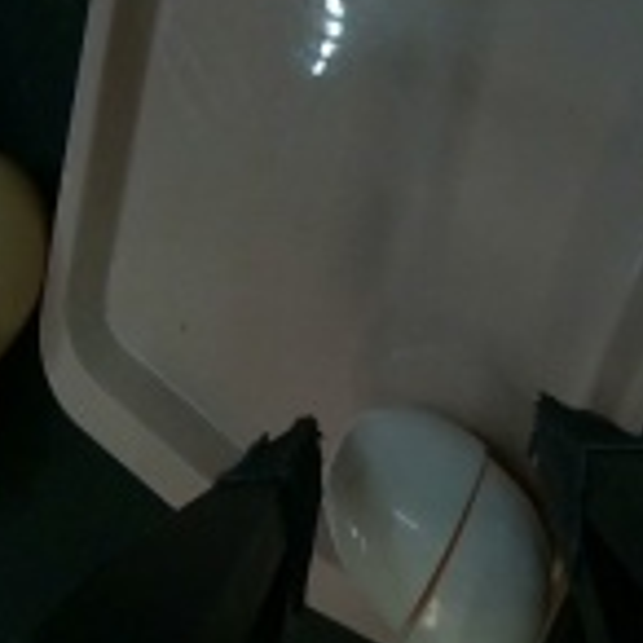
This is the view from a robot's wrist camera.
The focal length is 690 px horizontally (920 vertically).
<question>Estimate how far the spot at pixel 601,222 lies from the egg seen at 442,543 in the physical scene.</question>
<answer>63 millimetres</answer>
<question>distance from the pink plate seen at 442,156 to the spot at pixel 222,270?</question>
<answer>62 millimetres</answer>
<question>the spot at pixel 11,372 vs the egg seen at 442,543, which is further away</question>
<answer>the spot at pixel 11,372</answer>
<question>Estimate how far from the lens the pink plate seen at 442,156 is.</question>
<answer>158 millimetres</answer>
<question>Seen from the camera, which is farther off, the spot at pixel 442,543 or the spot at pixel 160,464?</question>
<answer>the spot at pixel 160,464</answer>
<question>Can you tell if the spot at pixel 601,222 is more than 300 millimetres away from the camera?</question>
<answer>no</answer>
